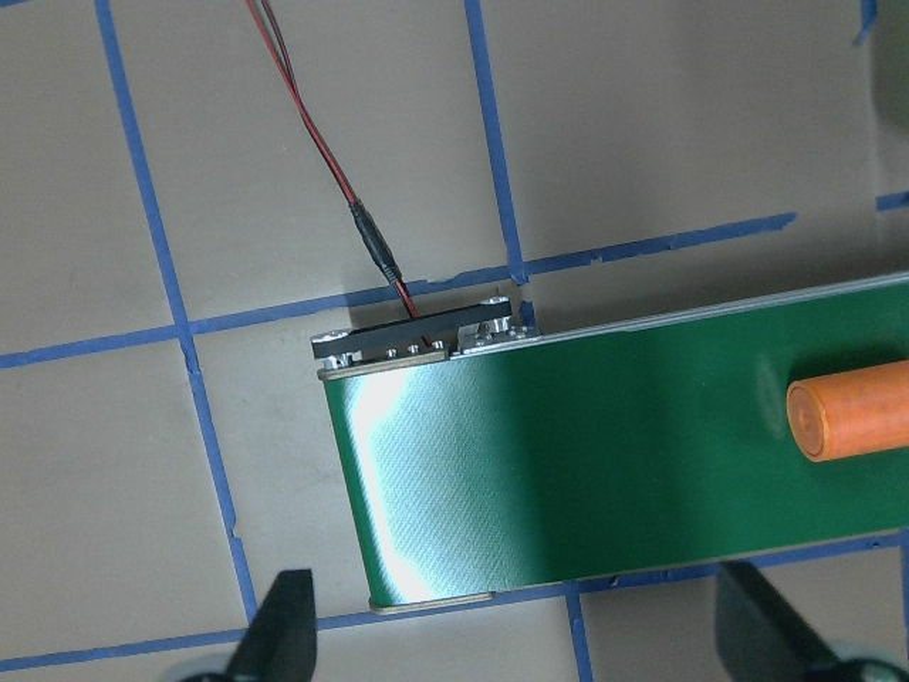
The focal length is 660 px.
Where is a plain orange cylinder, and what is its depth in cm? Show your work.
Pixel: (850, 412)
Endpoints: (845, 373), (860, 454)
Size in the image = sqrt((860 - 845)^2 + (454 - 373)^2) = 82 px
Physical size: about 4.5 cm
Depth = focal length * physical size / size in the image = 660 * 4.5 / 82 = 36.2 cm
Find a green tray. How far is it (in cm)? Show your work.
Pixel: (619, 448)
Endpoints: (615, 327), (656, 566)
Size in the image = sqrt((656 - 615)^2 + (566 - 327)^2) = 242 px
Physical size: about 15.1 cm
Depth = focal length * physical size / size in the image = 660 * 15.1 / 242 = 41.2 cm
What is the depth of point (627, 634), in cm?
49.2
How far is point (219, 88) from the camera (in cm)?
43.8
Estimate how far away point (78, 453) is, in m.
0.49
